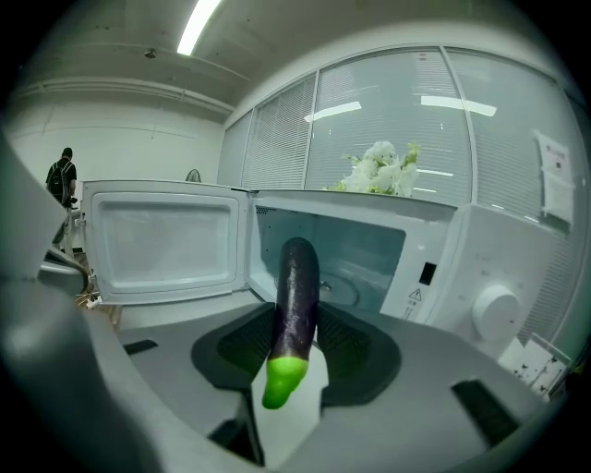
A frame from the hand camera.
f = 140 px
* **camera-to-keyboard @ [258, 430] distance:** no keyboard in this image
